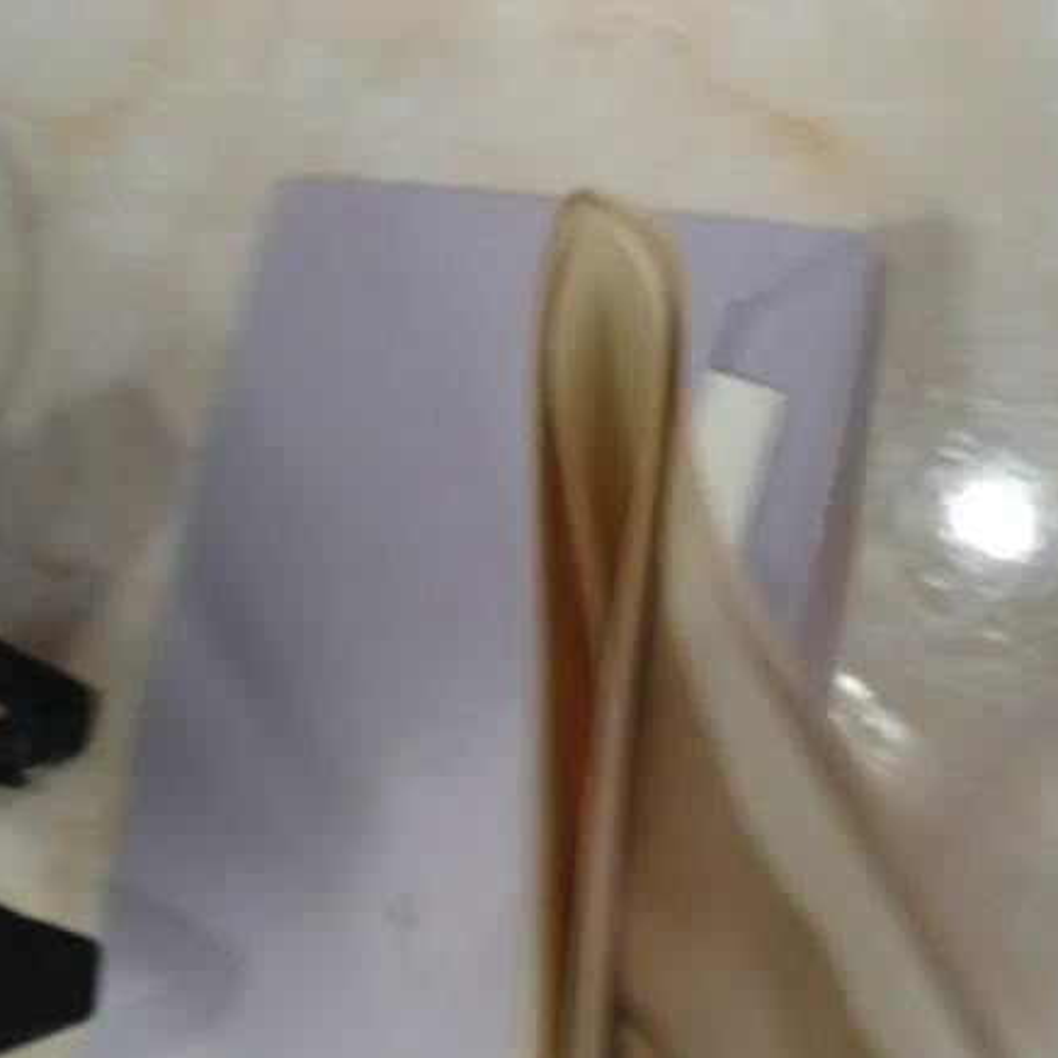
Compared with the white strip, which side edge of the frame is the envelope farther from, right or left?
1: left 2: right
2
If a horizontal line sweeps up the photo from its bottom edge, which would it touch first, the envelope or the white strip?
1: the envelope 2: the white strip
1
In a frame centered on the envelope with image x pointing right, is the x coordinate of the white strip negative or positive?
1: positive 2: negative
1
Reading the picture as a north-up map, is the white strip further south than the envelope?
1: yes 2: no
2
